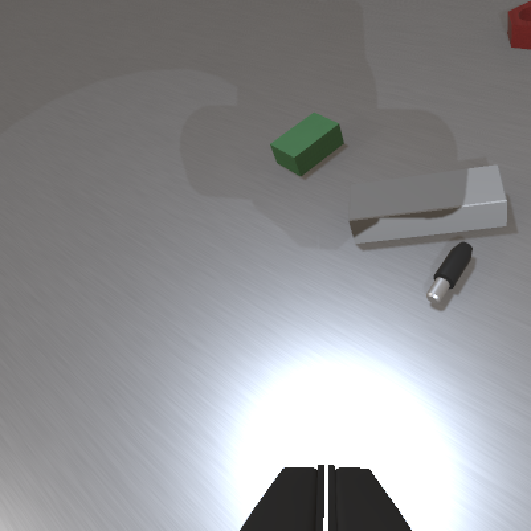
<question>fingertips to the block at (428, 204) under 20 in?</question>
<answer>yes</answer>
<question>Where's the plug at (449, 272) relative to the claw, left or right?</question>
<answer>Right, judging by the image.</answer>
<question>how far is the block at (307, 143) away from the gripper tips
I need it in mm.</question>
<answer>It's 316 mm.</answer>
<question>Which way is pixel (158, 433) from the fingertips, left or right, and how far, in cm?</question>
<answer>Estimate: 9.1 cm to the left.</answer>
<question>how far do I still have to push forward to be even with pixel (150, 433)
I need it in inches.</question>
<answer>I'd say 7.0 in.</answer>
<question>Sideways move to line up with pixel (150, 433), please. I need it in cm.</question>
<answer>9.5 cm to the left, approximately.</answer>
